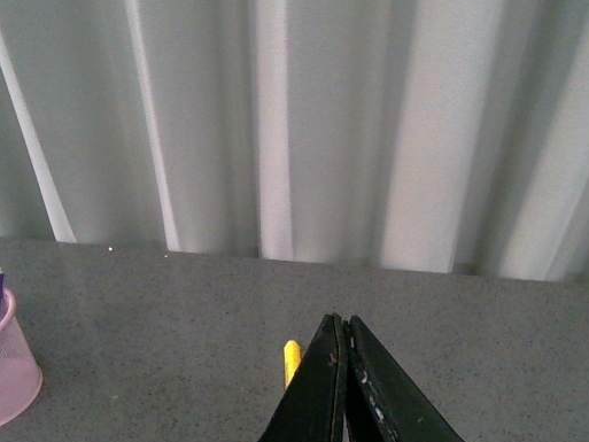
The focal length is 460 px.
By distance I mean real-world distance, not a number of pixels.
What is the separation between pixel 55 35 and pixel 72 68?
0.04 metres

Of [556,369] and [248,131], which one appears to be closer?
[556,369]

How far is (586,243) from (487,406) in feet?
0.98

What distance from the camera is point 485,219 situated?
1.953 ft

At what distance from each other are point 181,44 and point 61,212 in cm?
28.9

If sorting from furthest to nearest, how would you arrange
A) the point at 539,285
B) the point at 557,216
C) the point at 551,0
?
the point at 539,285 → the point at 557,216 → the point at 551,0

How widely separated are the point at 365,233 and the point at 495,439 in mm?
303

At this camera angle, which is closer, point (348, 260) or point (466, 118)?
point (466, 118)

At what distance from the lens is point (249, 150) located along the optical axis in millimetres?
579

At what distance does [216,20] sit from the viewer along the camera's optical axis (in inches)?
19.52

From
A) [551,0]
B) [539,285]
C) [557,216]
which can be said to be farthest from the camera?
[539,285]

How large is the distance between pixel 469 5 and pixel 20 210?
2.112ft

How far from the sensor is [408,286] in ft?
1.88

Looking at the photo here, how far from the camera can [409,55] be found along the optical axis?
48.0 centimetres

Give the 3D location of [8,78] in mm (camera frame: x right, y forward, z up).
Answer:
(-316, 502, 158)

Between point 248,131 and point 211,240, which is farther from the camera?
point 211,240

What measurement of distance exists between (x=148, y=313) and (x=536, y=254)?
1.569 feet

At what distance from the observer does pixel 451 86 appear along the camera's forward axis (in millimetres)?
472

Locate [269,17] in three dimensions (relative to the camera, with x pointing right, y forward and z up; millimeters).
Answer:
(-26, 461, 205)

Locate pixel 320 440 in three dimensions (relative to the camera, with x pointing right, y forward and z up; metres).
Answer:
(0.004, 0.063, -0.031)

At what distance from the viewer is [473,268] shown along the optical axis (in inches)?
25.02

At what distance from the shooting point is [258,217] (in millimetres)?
617

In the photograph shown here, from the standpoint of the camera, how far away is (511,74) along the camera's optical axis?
0.48 metres
